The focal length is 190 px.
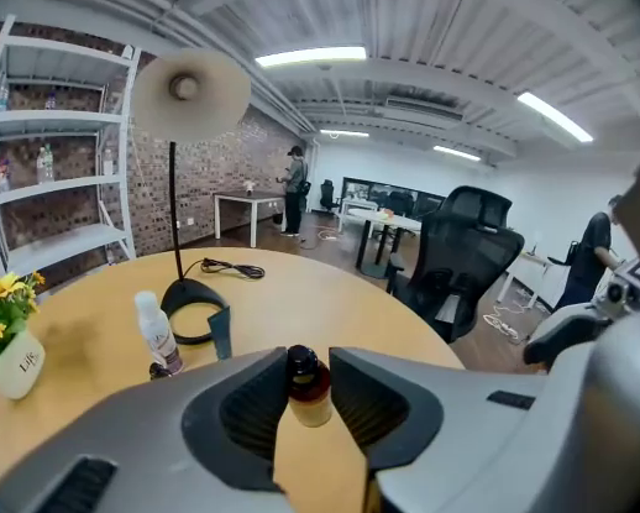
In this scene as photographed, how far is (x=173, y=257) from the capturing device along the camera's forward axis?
533 mm

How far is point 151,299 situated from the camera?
0.575ft

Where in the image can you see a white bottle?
[156,333]

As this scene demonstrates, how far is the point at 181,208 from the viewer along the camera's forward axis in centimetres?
201.4

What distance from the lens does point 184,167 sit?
1.89 meters

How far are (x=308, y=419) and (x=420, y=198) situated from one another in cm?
592.0

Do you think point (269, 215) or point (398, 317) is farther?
point (269, 215)

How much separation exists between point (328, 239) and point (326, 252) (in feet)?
2.41

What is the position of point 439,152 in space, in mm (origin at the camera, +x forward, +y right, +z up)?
(4382, 3400, 2868)

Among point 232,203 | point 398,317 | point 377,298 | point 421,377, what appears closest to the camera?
point 421,377

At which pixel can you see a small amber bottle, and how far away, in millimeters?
(307, 391), 101 millimeters

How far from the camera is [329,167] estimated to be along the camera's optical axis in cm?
515.5

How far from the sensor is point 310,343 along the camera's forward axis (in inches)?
13.53

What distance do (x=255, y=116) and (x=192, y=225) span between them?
94.31 inches

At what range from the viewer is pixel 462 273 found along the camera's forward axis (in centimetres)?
81.8

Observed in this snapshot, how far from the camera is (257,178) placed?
3564 millimetres

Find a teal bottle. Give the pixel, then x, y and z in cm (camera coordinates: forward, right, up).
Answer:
[219, 333], at (23.1, -14.0, -11.0)

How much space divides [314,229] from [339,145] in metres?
2.75

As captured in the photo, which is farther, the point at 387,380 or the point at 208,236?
the point at 208,236

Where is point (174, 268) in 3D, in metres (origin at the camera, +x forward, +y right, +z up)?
(0.475, -0.442, -0.041)
